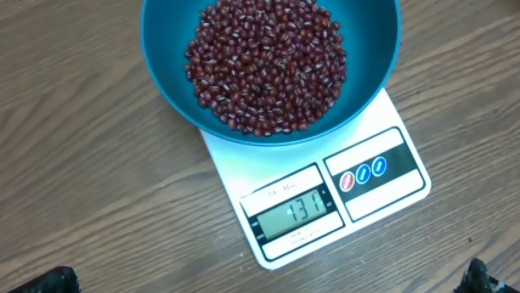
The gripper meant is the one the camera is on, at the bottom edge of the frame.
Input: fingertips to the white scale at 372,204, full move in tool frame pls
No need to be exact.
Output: Right: 78 millimetres, down: 105 millimetres, forward: 193 millimetres
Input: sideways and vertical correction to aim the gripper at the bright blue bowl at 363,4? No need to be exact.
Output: Right: 66 millimetres, up: 41 millimetres
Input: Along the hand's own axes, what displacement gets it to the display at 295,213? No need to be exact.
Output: Right: 17 millimetres, down: 109 millimetres, forward: 188 millimetres
